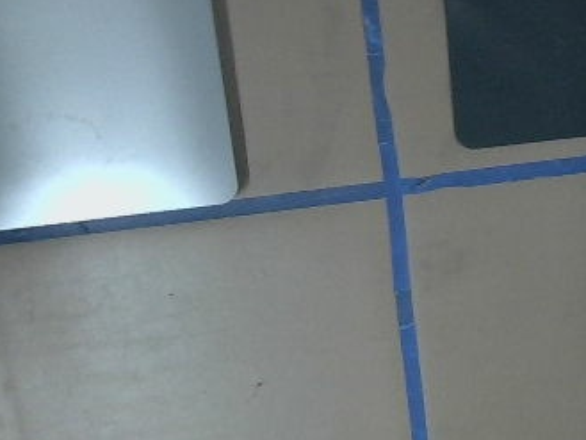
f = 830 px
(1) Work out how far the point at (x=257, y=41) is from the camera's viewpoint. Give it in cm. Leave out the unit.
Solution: 47.7
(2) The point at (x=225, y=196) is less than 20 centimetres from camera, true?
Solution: no
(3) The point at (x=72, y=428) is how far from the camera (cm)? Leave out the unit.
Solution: 52.7
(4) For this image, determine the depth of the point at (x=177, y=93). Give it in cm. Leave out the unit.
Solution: 47.9
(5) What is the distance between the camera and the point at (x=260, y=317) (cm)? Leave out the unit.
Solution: 50.4
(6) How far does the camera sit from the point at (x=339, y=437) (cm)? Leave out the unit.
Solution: 51.3
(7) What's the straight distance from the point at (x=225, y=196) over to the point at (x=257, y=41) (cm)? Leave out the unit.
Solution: 9.0
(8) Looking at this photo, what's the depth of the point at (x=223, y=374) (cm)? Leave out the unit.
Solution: 51.2
